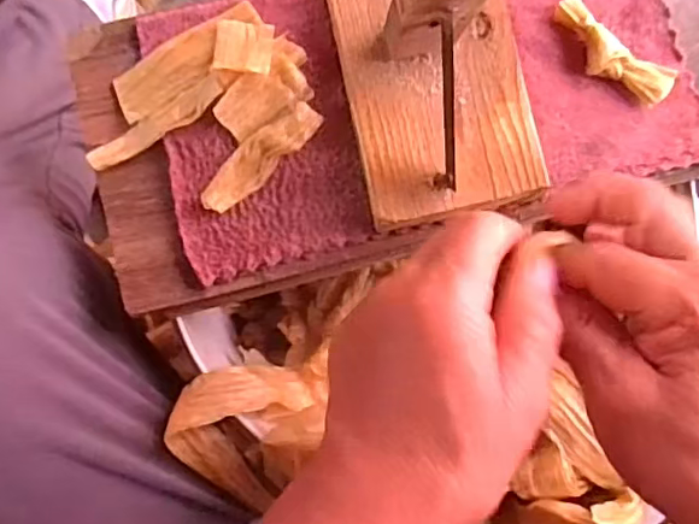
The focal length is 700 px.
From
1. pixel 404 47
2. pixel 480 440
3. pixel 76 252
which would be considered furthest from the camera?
pixel 76 252

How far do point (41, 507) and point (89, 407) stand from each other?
0.167ft

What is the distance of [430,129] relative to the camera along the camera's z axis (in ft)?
1.149

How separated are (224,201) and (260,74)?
0.068 m

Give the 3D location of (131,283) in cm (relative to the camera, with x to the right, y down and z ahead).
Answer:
(-11.1, 1.1, 36.4)

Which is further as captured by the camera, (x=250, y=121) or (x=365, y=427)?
(x=250, y=121)

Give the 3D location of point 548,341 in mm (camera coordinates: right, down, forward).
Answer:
(69, 27, 238)

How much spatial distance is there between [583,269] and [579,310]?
0.016 m

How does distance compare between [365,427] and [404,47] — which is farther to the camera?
[404,47]

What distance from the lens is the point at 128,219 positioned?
369 mm

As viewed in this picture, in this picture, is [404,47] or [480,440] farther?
[404,47]

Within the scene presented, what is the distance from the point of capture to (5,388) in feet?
1.100

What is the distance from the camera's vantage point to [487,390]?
0.222m

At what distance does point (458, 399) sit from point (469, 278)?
0.134ft

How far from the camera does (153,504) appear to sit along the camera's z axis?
36.8cm

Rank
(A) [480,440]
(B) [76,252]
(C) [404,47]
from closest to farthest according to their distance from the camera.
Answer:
1. (A) [480,440]
2. (C) [404,47]
3. (B) [76,252]

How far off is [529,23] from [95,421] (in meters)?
0.304

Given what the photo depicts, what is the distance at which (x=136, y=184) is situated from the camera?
1.220 ft

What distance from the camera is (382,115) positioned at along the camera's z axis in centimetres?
35.1

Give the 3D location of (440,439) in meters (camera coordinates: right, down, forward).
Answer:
(0.029, 0.055, 0.220)

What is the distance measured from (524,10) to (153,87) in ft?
0.664

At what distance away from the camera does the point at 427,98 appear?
0.352 metres

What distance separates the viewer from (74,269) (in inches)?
15.46
